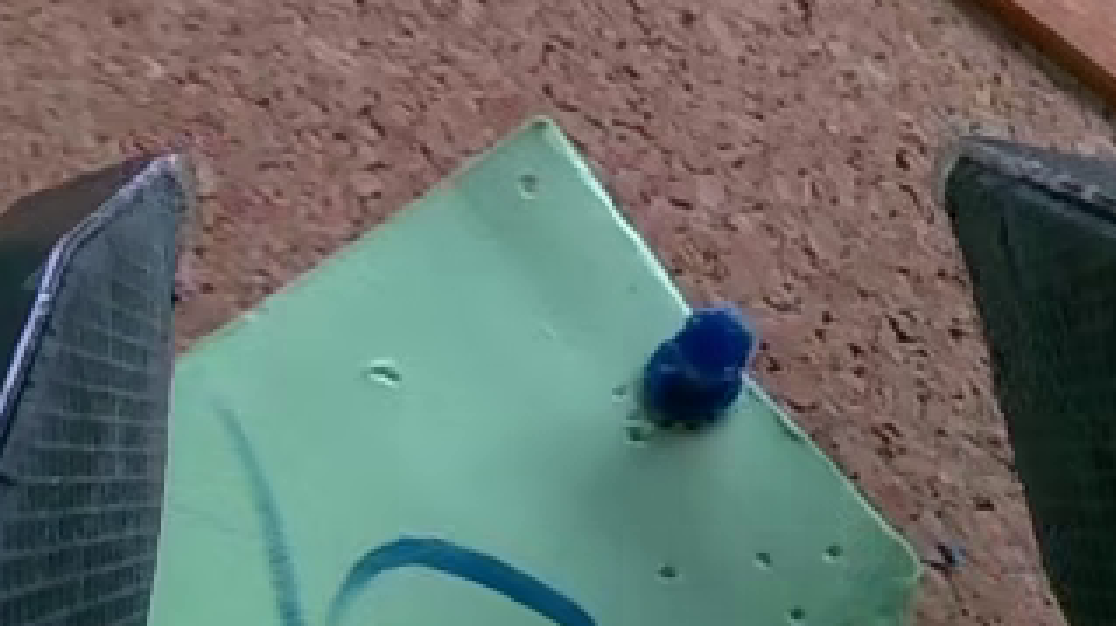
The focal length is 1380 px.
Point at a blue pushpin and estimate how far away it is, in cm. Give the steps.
Location: (694, 361)
Edges: (649, 422), (746, 325)
Apparent size = sqrt((746 - 649)**2 + (422 - 325)**2) = 137 px
Actual size ~ 1.1 cm
Distance = focal length * actual size / apparent size = 1380 * 1.1 / 137 = 11.1 cm
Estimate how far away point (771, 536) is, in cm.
10.5
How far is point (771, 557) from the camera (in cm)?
10.4
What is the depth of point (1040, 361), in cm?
8.7
